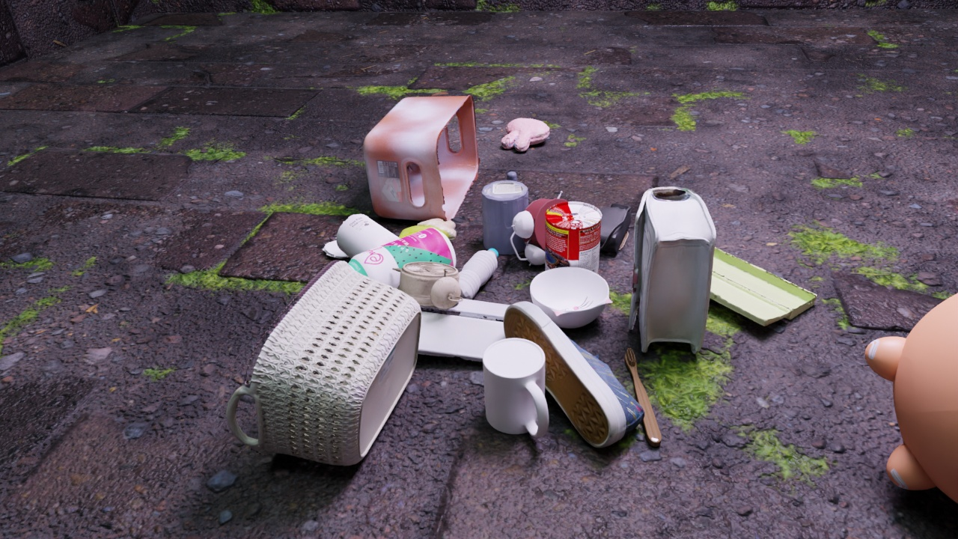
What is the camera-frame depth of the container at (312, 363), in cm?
82.4
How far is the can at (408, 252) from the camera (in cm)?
107.4
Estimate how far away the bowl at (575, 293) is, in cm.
100.8
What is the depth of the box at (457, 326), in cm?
97.3
